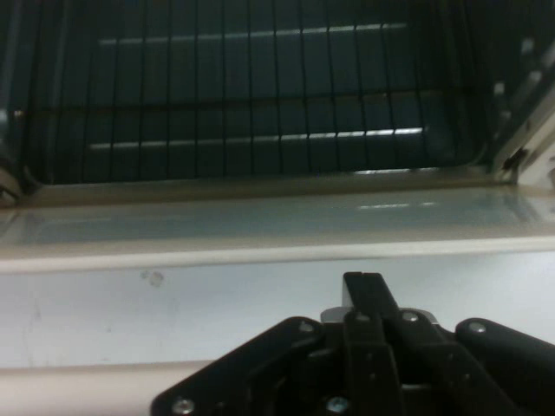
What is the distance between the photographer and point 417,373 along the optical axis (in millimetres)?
119

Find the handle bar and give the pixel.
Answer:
(78, 386)

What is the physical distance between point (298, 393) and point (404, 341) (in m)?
0.029

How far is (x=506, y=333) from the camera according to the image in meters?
0.130

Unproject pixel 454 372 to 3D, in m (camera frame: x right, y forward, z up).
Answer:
(0.036, 0.107, -0.033)

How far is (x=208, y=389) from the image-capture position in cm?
10.7

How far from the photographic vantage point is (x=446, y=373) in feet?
0.349

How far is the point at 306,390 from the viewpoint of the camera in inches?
5.03

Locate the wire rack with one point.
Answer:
[261, 87]

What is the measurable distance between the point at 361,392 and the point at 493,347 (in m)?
0.046

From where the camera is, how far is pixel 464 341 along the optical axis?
0.429ft

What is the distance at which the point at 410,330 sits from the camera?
129 mm

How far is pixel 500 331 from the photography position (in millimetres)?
131

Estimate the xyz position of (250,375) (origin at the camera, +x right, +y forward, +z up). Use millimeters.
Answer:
(-6, 113, -36)
